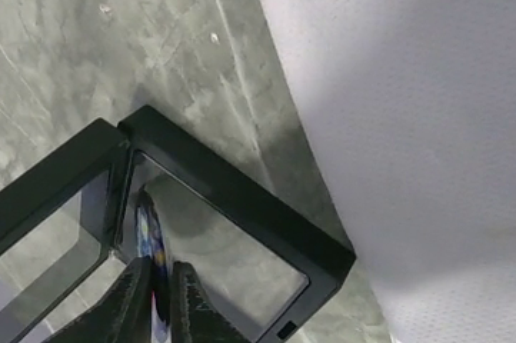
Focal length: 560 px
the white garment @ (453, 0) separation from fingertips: 0.093 meters.
